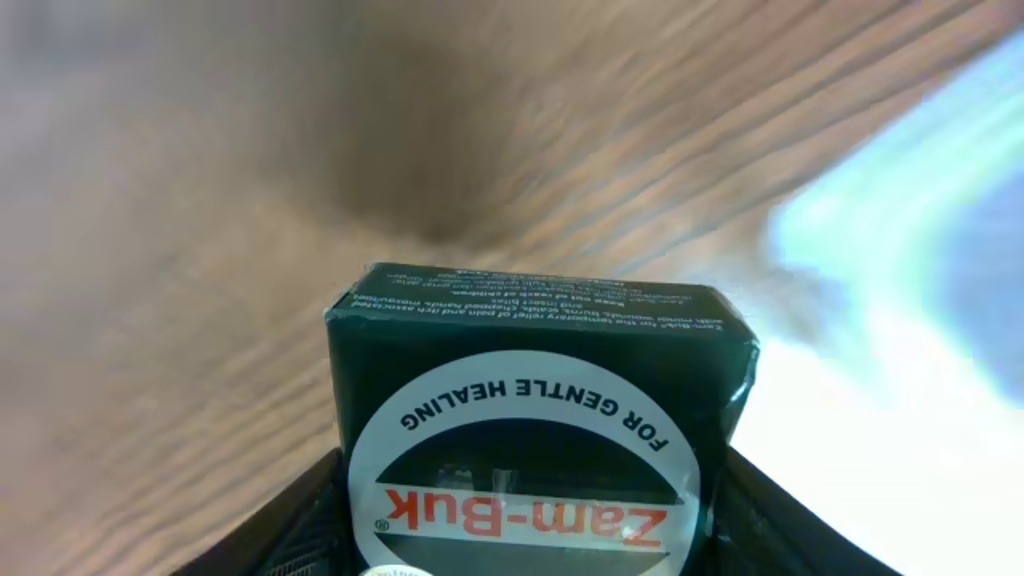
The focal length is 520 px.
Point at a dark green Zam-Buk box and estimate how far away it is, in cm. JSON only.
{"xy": [541, 392], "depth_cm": 7.2}
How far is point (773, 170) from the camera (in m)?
0.195
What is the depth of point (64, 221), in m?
0.238
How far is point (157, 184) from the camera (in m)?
0.230
